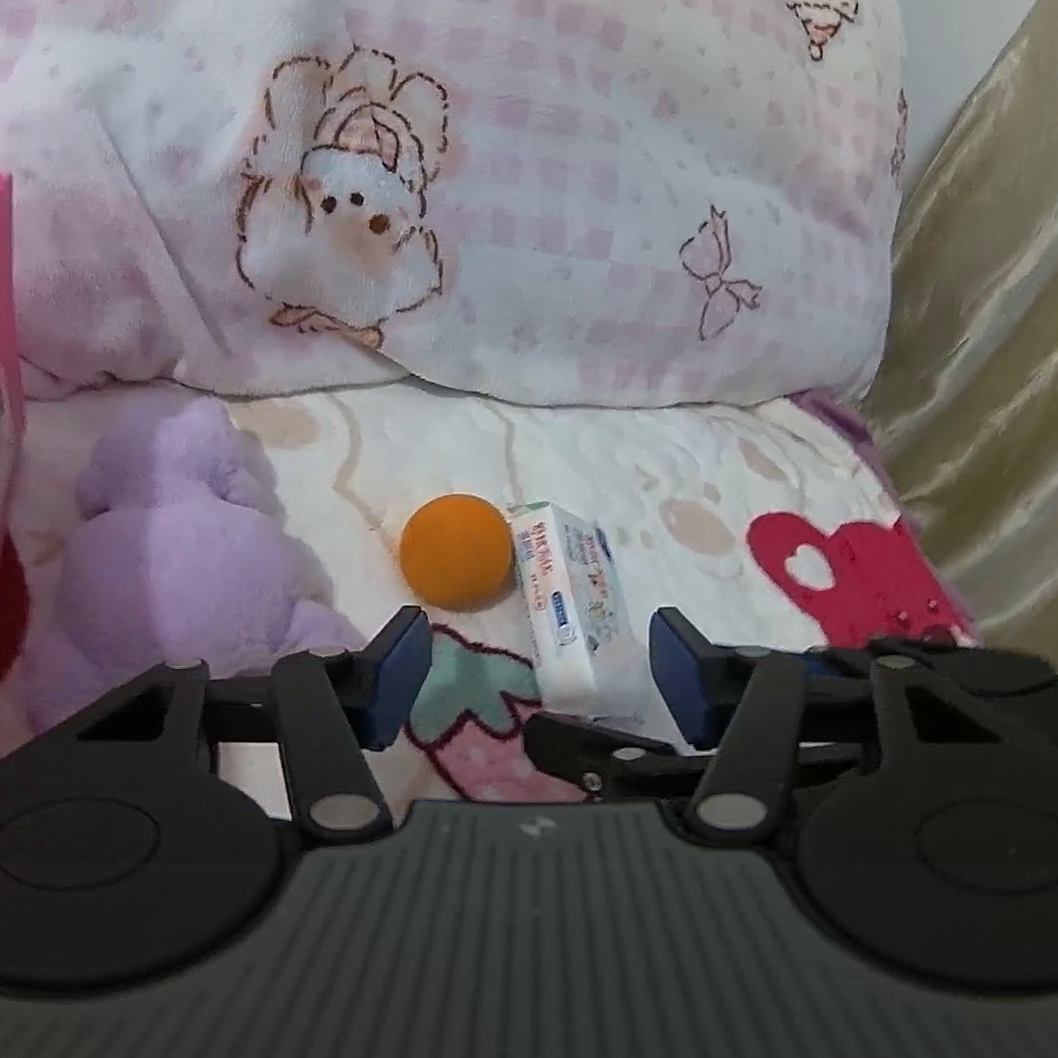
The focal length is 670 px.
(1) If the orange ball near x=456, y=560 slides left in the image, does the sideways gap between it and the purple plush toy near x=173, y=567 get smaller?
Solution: Yes.
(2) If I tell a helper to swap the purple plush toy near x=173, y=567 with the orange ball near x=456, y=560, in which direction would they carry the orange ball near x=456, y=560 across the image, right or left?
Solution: Left.
